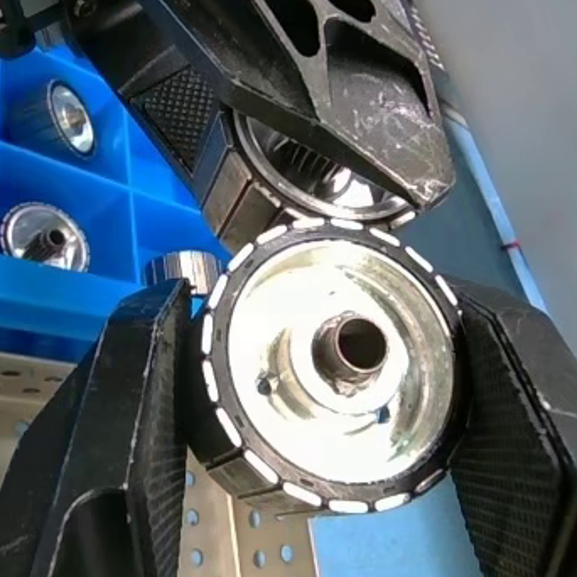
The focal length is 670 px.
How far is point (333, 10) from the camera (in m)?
0.08
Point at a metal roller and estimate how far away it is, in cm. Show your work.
Location: (324, 385)
Edge pixels: (323, 221), (323, 508)
Size in pixels = 508 − 221 = 287 px
True size ≈ 3.4 cm
Depth = focal length × true size / size in pixels = 670 × 3.4 / 287 = 7.9 cm
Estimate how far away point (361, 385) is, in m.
0.08
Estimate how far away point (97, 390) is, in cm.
6.8
